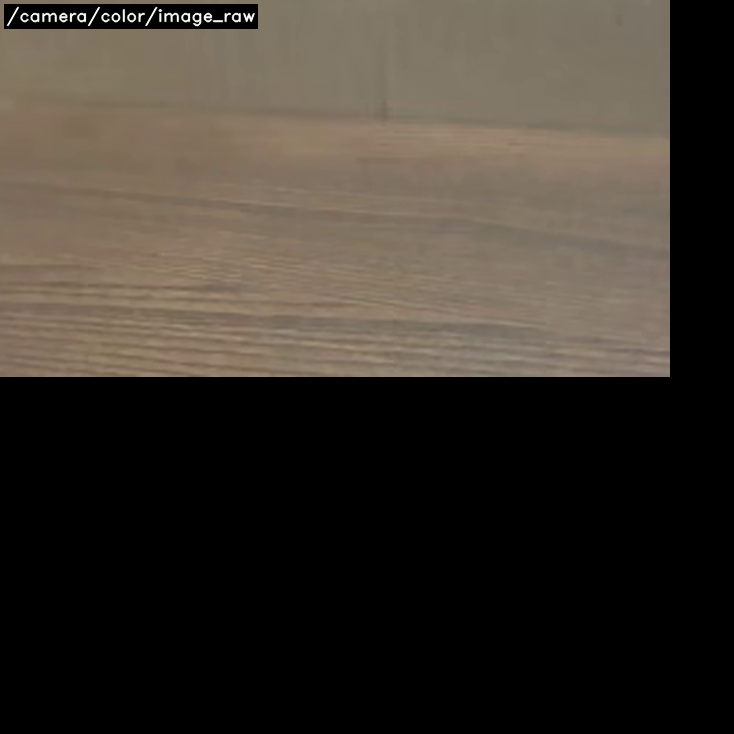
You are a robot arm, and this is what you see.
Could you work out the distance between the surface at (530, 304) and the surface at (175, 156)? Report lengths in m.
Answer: Around 0.318 m.
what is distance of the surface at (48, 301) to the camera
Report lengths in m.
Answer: Somewhere near 0.455 m.
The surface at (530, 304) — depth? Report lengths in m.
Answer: The camera is 0.427 m from the surface at (530, 304).
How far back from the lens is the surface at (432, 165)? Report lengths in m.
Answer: Estimated at 0.580 m.
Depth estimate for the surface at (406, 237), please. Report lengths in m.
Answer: It's roughly 0.494 m from the lens.
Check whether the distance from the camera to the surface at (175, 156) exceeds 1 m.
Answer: No
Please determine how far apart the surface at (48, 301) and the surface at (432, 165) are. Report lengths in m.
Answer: Approximately 0.285 m.
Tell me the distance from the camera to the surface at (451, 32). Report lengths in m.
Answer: I'd say 0.617 m.
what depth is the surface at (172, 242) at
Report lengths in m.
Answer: It's about 0.505 m away.
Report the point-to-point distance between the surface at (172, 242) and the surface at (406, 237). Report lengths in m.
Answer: ~0.151 m
